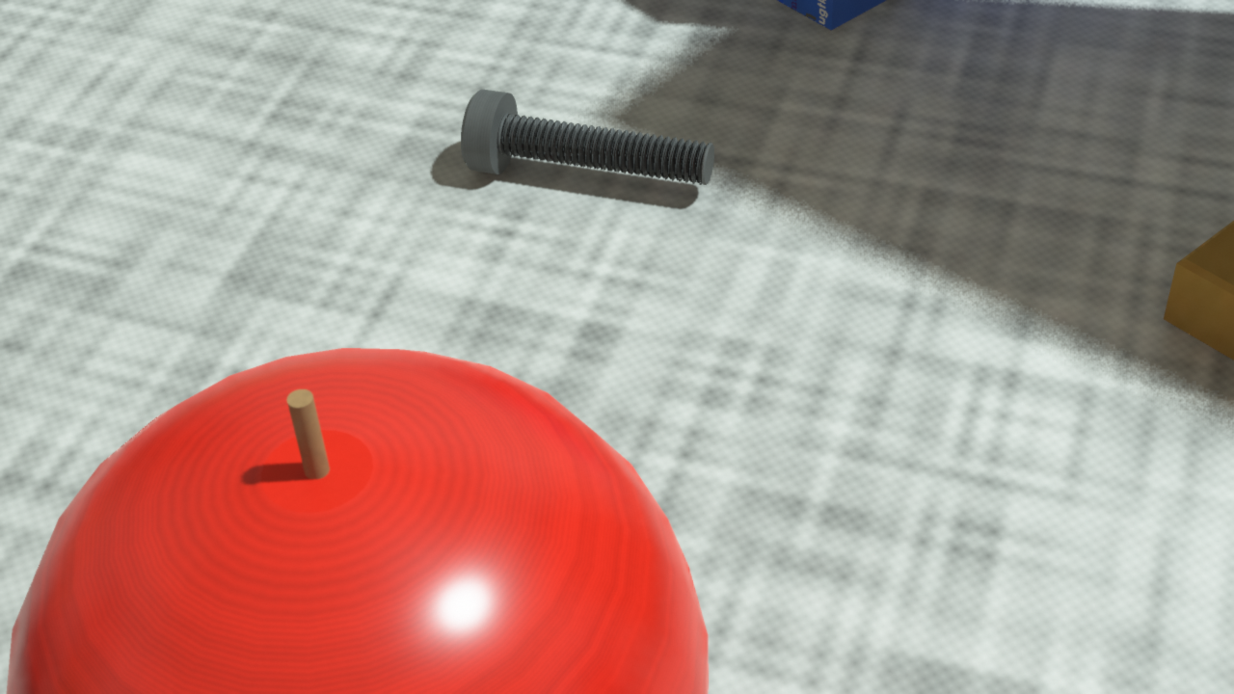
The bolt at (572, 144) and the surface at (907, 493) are 0.09m apart.
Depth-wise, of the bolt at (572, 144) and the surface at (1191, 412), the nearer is the surface at (1191, 412).
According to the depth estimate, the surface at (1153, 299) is 0.29m from the camera.
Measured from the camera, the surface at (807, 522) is 0.26m away.
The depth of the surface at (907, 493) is 0.26m.
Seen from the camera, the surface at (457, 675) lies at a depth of 0.16m.
